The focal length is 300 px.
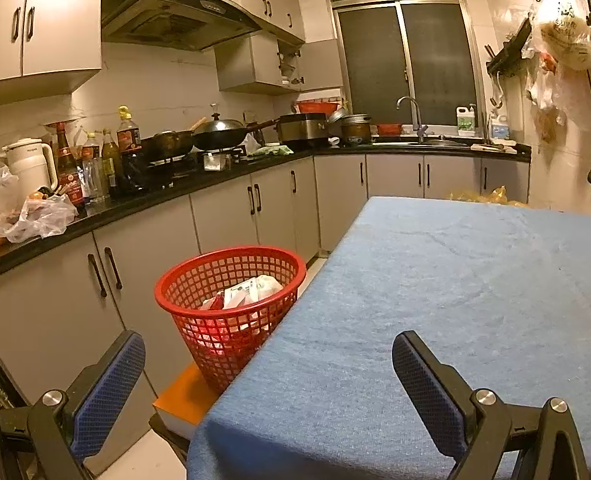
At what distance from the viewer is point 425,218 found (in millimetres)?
571

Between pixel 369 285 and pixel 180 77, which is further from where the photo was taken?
pixel 180 77

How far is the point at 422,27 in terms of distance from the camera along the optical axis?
1.741 metres

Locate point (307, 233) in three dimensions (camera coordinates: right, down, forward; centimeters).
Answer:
(7.6, -3.9, 190.0)

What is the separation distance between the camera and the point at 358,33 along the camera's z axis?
196.9 cm

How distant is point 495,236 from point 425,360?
492 mm

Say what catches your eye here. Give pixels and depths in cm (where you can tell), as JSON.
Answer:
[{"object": "red mesh basket", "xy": [228, 308]}, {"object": "blue cloth", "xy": [440, 312], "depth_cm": 27.8}, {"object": "orange stool", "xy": [186, 398], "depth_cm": 38.6}, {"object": "black counter", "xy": [154, 196], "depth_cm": 81.2}]

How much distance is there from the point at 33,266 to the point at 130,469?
2.355ft

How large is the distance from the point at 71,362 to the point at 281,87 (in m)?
2.091

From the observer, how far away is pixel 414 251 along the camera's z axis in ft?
1.398

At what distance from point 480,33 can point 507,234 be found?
209.2 centimetres

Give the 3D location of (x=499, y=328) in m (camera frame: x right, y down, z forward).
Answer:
(0.205, 0.085, 0.238)

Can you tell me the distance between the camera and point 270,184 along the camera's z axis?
144.5cm

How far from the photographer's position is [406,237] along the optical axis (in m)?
0.482

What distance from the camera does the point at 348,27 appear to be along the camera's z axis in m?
1.974

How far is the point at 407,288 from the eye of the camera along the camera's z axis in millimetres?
329

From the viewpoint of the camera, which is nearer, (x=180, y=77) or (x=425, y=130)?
(x=180, y=77)

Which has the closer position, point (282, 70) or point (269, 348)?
point (269, 348)
